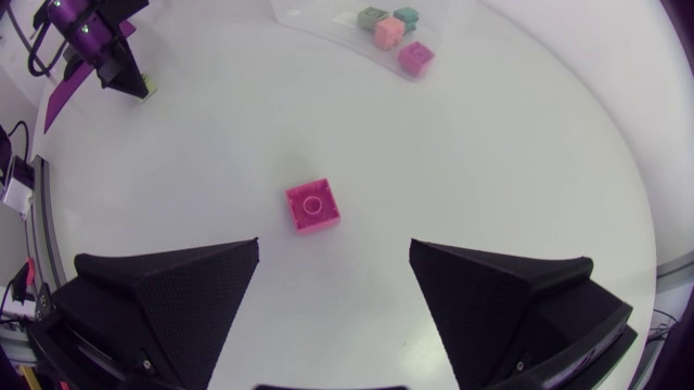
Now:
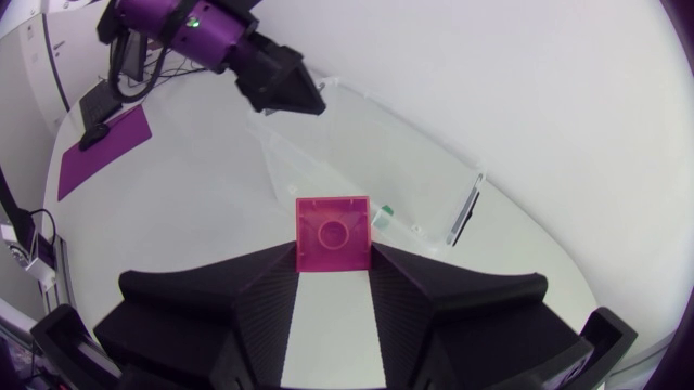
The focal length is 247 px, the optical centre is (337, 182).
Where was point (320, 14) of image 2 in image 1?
out of view
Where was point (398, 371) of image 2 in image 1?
on the gripper
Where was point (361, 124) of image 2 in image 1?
out of view
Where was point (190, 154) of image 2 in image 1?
[175, 22]
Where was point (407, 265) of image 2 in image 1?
on the gripper
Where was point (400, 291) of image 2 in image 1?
on the gripper
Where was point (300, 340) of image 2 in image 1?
[317, 154]
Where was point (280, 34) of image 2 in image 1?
out of view
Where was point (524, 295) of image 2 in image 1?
on the gripper
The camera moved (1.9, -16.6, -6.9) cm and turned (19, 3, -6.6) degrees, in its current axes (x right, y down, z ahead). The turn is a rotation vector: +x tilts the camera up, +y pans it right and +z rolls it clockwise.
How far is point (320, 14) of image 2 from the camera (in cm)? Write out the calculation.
Match in image 1: out of view, so can't triangulate
Estimated depth: about 66.0 cm
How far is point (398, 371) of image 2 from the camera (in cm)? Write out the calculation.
Match in image 1: it moves with the camera, so can't triangulate
Estimated depth: about 5.7 cm
